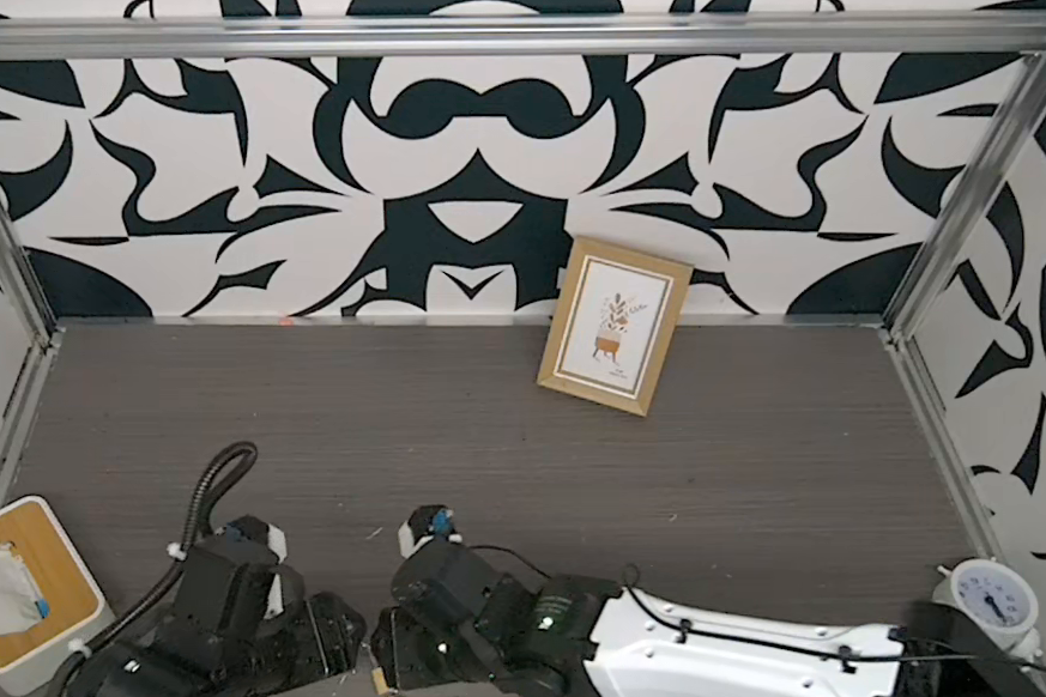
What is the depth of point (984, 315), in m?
1.13
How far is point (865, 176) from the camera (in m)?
1.12
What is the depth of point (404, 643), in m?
0.74
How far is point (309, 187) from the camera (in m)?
1.14
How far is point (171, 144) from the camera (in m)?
1.08
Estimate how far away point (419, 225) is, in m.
1.17
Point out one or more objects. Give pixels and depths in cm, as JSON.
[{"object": "wooden picture frame", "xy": [610, 313], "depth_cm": 111.8}]
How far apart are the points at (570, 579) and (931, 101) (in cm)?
77.7
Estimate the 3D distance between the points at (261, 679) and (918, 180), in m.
0.99
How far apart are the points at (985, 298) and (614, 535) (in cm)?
55.6
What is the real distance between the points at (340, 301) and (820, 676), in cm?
88.8
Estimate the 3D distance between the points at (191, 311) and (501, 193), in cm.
46.2
